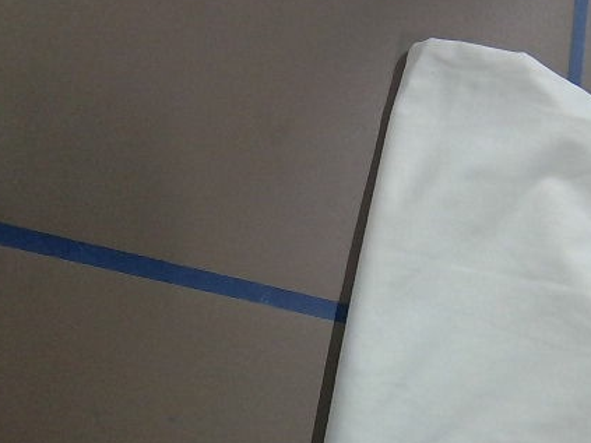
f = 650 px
I'd like the distance from the camera to the point at (106, 306). Answer in millimeters. Leave out the unit.
304
I'd like the distance from the camera to the point at (514, 245). Answer in millimeters. Leave out the unit.
364
I'd like the distance from the camera to the point at (0, 98). Answer in millimeters. Leave out the unit.
317
I'd like the distance from the camera to the point at (513, 429). Answer in millimeters. Leave out the unit.
334
I'd like the distance from the camera to the point at (45, 130). Answer in millimeters. Leave out the unit.
318
I'd like the distance from the camera to the point at (256, 185). Answer in millimeters. Leave out the unit.
336
